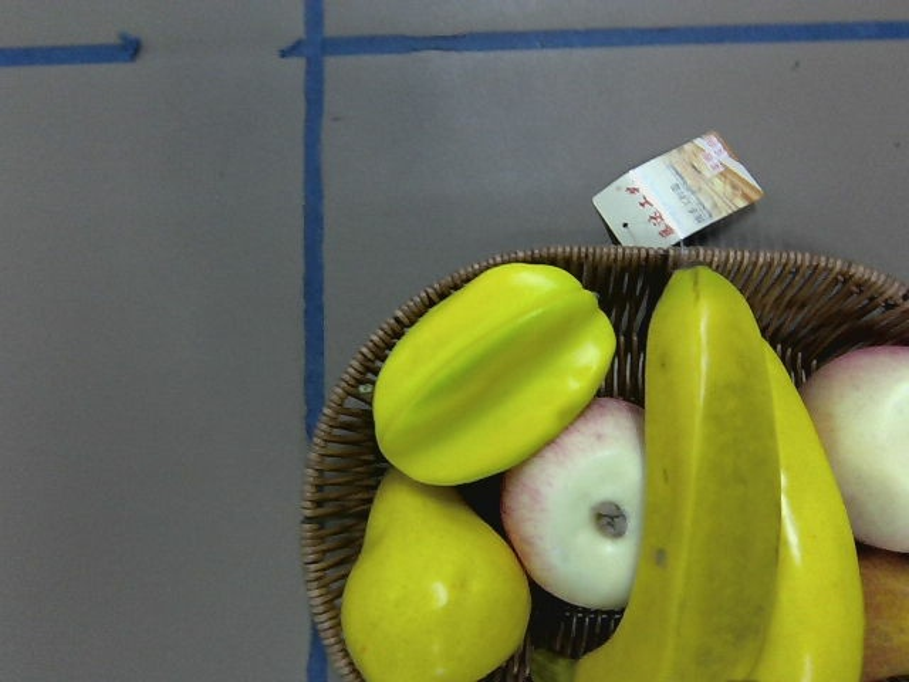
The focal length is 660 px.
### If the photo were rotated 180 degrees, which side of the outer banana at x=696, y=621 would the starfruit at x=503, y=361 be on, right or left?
right

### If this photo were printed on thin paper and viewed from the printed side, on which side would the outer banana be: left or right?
right

